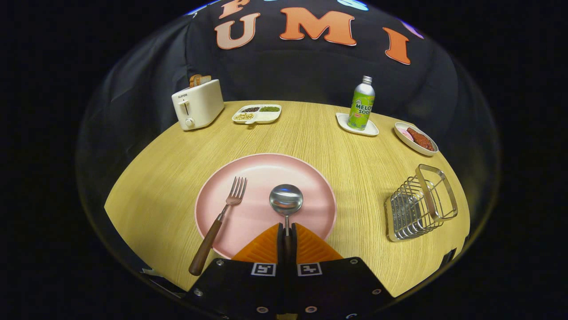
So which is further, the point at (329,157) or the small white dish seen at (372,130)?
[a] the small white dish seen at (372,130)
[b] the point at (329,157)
a
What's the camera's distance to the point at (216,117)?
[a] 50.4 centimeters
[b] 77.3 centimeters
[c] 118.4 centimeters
a
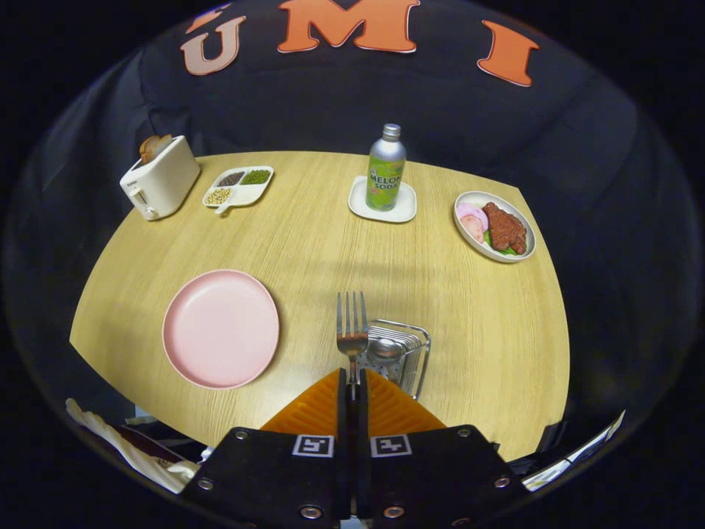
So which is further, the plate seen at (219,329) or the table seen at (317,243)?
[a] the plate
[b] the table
b
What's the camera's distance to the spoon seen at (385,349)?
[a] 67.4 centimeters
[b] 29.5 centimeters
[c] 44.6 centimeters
b
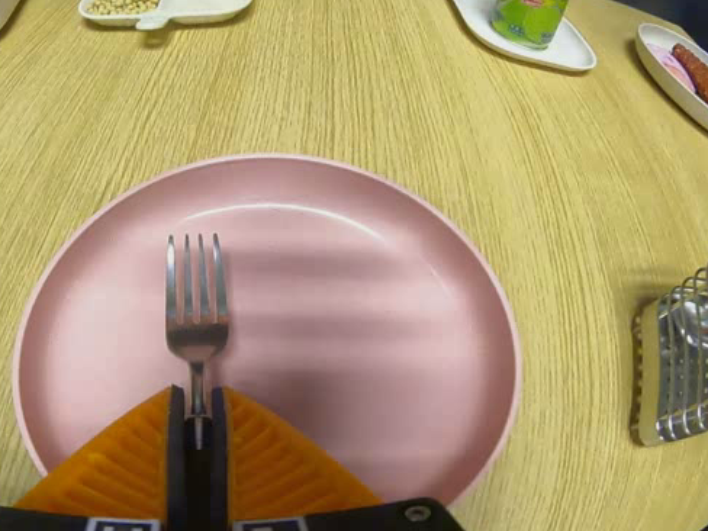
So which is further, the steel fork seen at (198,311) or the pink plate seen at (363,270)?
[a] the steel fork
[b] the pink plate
b
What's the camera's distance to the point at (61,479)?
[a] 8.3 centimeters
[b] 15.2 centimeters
a
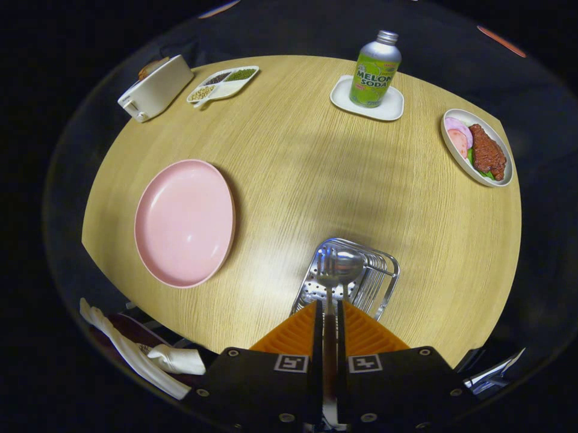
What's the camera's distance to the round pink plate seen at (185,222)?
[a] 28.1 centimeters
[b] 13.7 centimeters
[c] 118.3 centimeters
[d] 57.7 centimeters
a
